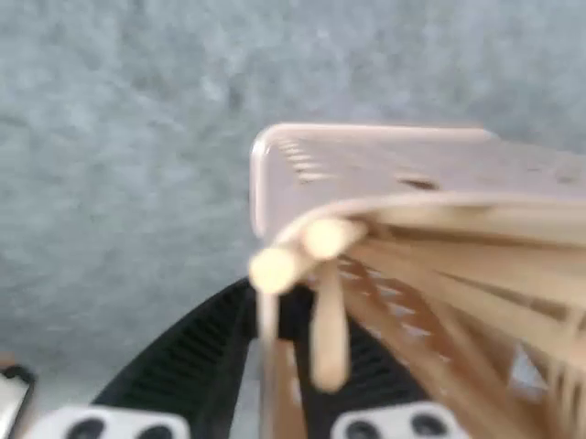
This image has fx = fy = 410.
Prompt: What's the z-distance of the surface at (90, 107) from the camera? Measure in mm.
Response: 211

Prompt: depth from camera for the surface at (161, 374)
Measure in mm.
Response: 87

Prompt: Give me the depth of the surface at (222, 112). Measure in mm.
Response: 222

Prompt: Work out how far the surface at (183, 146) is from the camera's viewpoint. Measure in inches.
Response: 8.8

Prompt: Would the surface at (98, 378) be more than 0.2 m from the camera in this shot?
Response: Yes

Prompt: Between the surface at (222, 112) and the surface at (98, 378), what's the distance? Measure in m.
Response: 0.183

